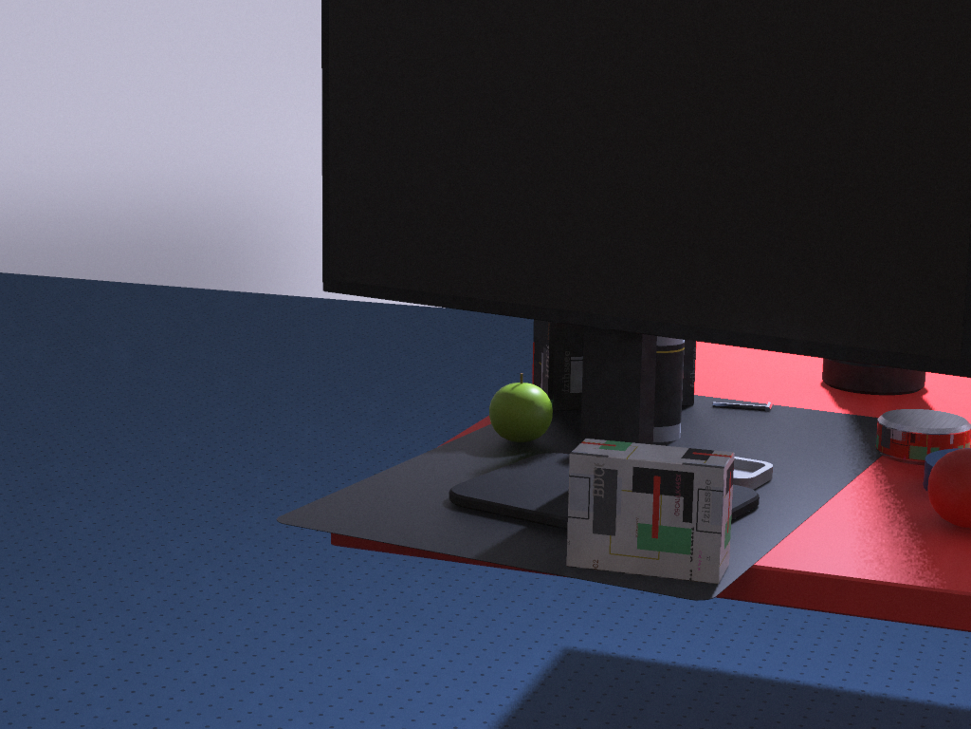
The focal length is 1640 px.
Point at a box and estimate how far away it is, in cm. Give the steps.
Pixel: (650, 510)
Opposite edges: (568, 503), (730, 518)
Span in the image = sqrt((730 - 568)**2 + (518 - 503)**2) = 163 px
Real span ~ 11.7 cm
Distance = focal length * real span / span in the image = 1640 * 11.7 / 163 = 117.7 cm
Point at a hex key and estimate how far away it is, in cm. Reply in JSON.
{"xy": [742, 406], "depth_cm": 169.7}
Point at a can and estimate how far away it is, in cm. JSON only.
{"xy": [920, 434], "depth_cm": 148.3}
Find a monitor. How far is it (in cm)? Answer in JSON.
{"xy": [655, 185], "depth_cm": 128.1}
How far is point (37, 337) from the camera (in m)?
5.660
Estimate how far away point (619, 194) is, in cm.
130.0
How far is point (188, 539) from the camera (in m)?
3.488
